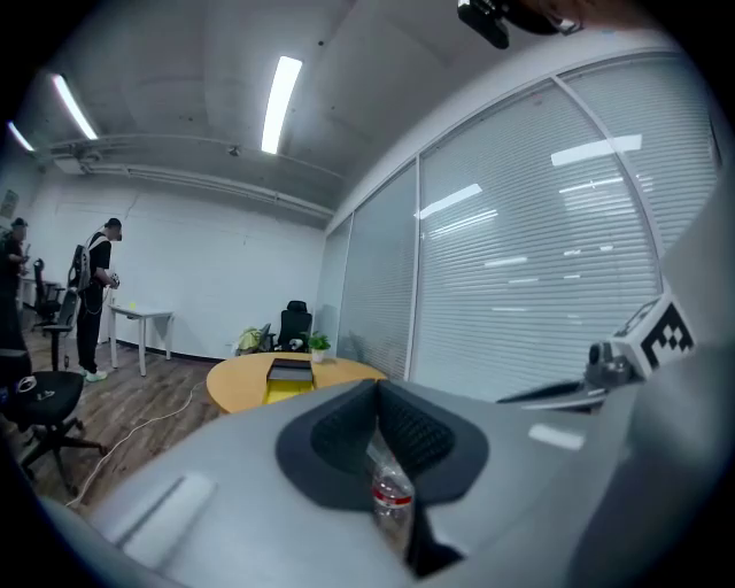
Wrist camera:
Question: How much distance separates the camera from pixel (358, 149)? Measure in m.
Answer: Close to 2.33 m.

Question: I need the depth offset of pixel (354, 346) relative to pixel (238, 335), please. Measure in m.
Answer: Close to -0.83 m.

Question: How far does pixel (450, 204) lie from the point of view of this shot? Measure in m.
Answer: About 0.89 m from the camera.

